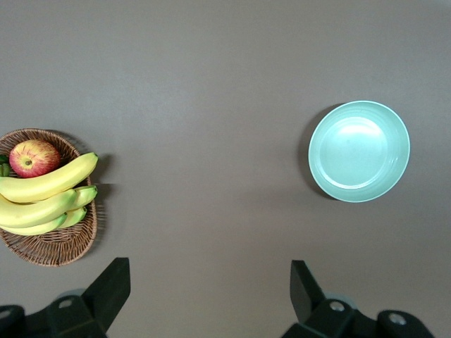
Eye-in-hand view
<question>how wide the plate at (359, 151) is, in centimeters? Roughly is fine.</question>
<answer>Probably around 20 cm.</answer>
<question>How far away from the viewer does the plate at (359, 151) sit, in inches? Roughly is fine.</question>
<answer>The depth is 22 in.</answer>
